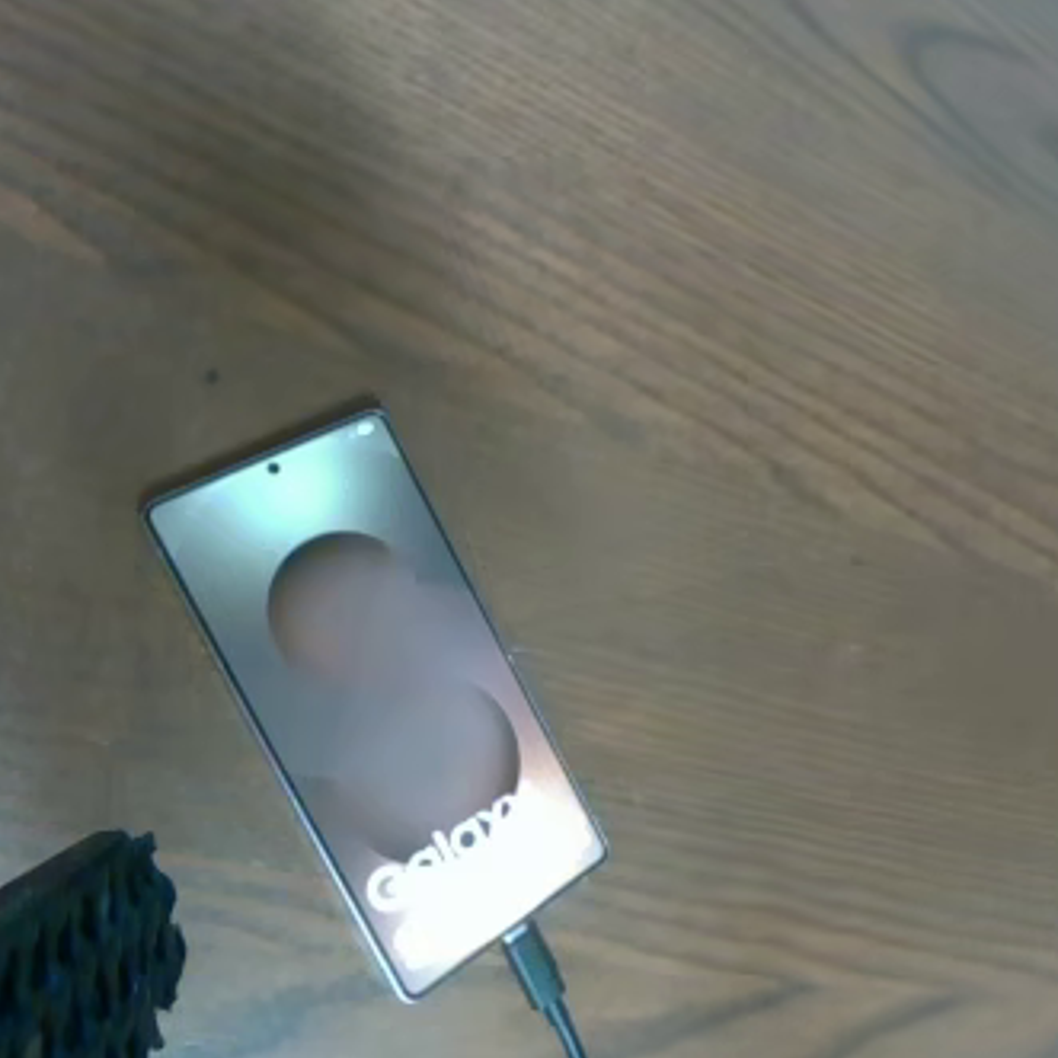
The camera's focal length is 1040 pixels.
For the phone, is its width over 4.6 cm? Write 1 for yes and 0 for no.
1
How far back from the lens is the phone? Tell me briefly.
30.5 cm or so.
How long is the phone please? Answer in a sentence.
That's around 16.1 cm.
